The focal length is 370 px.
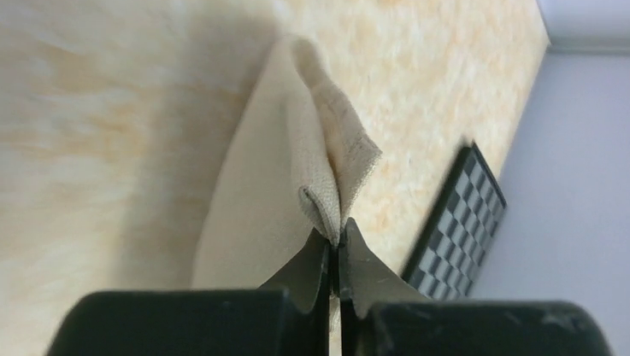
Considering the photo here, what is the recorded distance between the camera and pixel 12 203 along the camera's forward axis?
22.7 centimetres

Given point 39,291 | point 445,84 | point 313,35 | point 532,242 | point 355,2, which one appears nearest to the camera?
point 39,291

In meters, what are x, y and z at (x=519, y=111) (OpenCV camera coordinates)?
(0.429, -0.140, 0.747)

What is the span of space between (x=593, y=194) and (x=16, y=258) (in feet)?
2.953

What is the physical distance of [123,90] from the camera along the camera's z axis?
0.248 meters

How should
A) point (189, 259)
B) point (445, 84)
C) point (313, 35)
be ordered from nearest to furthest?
point (189, 259)
point (313, 35)
point (445, 84)

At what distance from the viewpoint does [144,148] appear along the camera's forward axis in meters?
0.268

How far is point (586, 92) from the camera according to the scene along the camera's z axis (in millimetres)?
774

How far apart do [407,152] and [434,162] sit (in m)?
0.083

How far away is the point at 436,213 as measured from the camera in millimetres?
590

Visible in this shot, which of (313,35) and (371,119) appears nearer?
(313,35)

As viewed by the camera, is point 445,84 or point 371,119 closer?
point 371,119

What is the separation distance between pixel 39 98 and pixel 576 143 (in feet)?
2.983

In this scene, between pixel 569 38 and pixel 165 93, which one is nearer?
pixel 165 93

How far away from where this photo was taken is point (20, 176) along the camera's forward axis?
225mm

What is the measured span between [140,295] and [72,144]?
246 mm

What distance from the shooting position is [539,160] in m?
0.807

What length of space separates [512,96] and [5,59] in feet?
2.449

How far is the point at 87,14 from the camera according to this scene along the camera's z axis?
0.224 metres

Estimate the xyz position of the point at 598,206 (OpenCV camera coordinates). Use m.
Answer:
(0.577, 0.057, 0.710)

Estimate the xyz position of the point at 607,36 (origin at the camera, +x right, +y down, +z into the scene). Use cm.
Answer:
(62.7, -30.5, 74.6)

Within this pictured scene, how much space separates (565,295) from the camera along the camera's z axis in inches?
27.82

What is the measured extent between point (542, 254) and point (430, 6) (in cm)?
59.6
